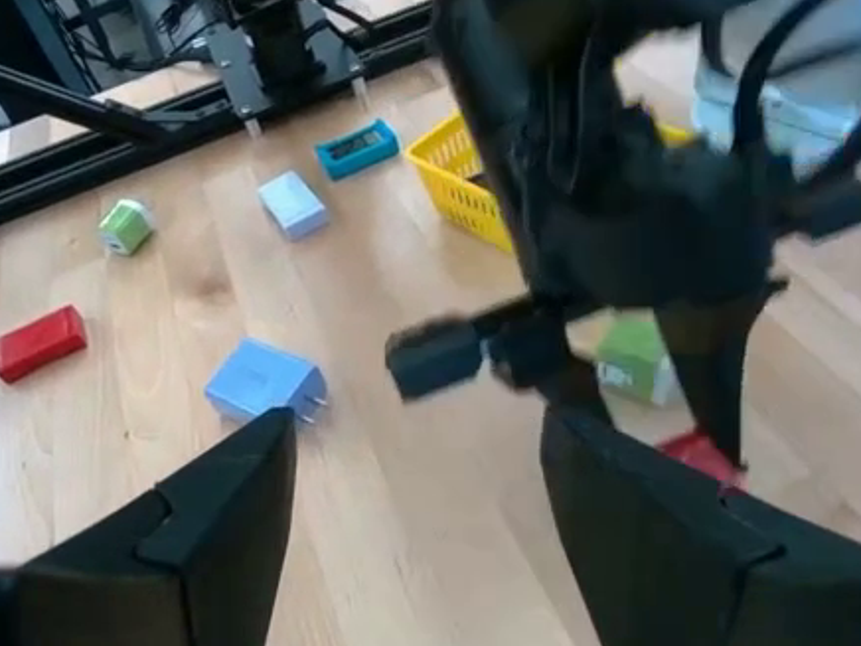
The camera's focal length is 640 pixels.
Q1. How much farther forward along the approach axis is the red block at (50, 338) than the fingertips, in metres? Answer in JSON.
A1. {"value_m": 0.326}

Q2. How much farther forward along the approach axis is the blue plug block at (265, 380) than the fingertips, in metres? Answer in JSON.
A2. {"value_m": 0.242}

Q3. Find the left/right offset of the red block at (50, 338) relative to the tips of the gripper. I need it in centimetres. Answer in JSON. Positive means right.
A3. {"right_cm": -23.7}

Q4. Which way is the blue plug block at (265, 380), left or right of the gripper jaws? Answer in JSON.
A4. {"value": "left"}

